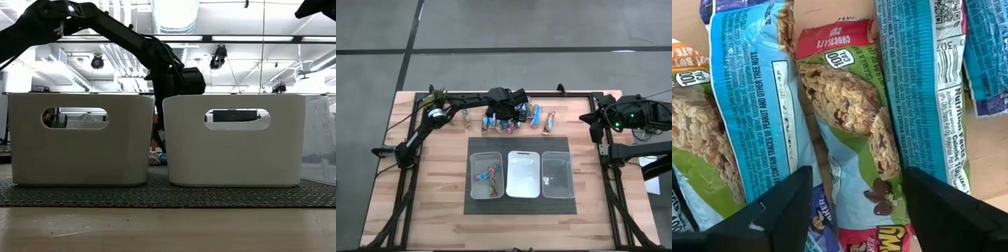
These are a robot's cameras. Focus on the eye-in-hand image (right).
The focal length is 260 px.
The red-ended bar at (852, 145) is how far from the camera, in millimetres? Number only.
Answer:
100
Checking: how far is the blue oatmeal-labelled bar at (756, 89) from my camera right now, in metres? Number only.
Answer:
0.088
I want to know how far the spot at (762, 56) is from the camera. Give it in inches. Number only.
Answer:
3.4
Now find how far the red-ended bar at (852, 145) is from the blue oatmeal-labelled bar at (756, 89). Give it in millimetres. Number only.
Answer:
40
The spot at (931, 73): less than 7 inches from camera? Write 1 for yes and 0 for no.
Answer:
1
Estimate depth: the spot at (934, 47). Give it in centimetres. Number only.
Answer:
9.3
